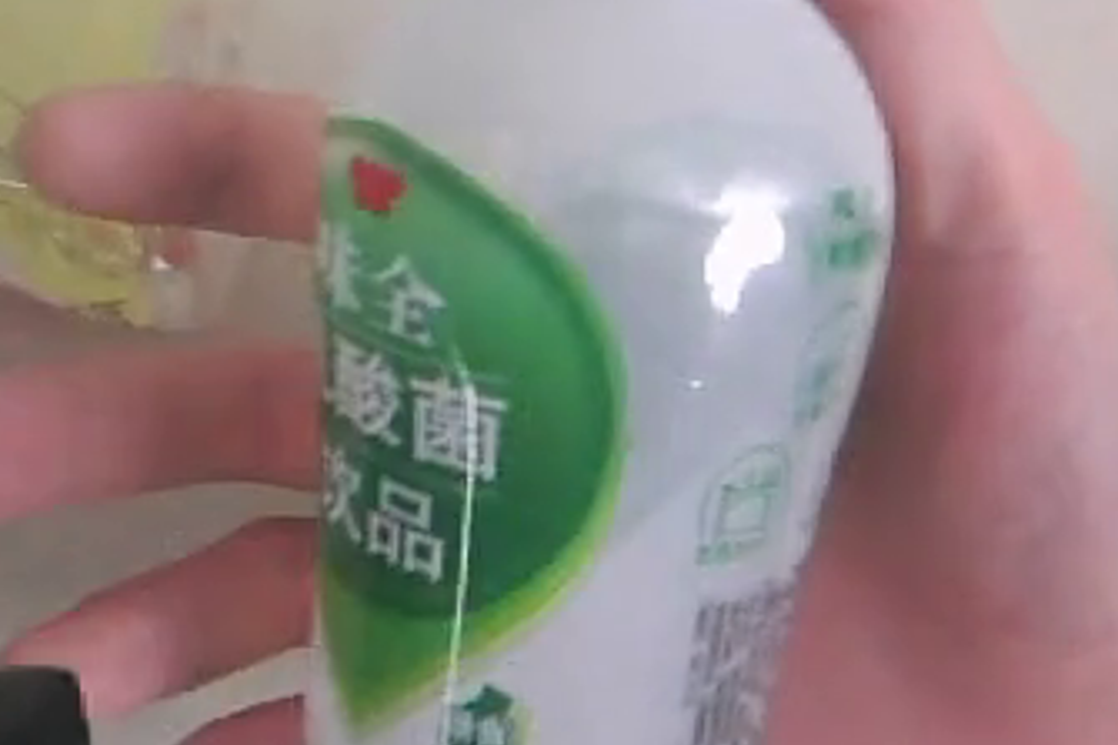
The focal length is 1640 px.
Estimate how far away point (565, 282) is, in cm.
15.0
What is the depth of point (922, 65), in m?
0.184
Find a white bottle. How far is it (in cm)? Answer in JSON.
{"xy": [609, 198], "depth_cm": 14.8}
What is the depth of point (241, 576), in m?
0.214
